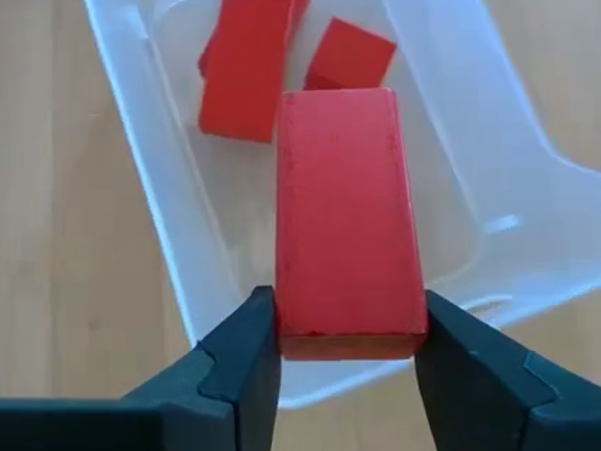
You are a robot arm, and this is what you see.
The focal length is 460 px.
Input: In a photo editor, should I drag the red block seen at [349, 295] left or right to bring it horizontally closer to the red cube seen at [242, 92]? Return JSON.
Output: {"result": "left"}
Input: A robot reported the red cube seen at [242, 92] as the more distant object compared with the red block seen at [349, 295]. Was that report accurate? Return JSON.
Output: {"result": "yes"}
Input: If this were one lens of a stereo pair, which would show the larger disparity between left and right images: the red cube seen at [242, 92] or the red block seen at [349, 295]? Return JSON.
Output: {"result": "the red block"}
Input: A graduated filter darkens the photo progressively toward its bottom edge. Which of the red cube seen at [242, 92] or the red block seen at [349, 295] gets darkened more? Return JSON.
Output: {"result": "the red block"}
